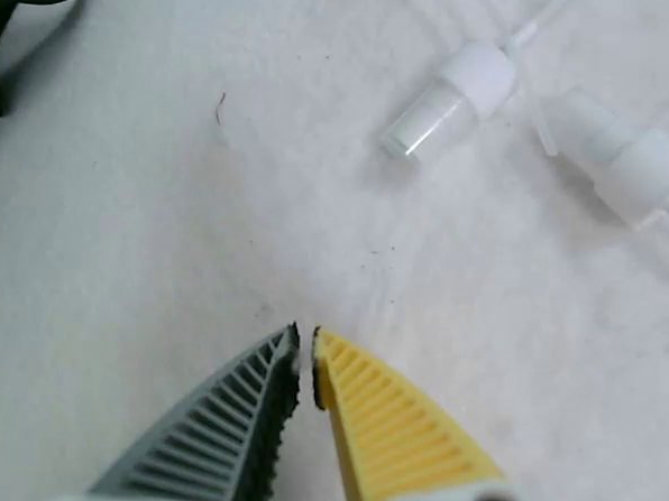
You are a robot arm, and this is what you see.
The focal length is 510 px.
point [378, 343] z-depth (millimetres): 163
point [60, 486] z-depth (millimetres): 174
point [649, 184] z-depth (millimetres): 136
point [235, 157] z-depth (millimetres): 198
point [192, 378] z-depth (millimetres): 175
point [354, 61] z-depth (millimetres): 199
